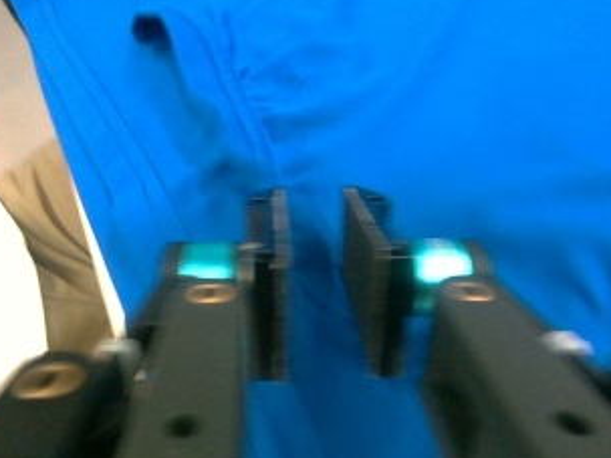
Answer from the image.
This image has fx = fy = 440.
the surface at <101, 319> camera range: 31 cm
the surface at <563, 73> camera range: 15 cm
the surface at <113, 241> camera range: 15 cm
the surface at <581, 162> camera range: 13 cm
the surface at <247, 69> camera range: 18 cm
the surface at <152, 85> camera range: 19 cm
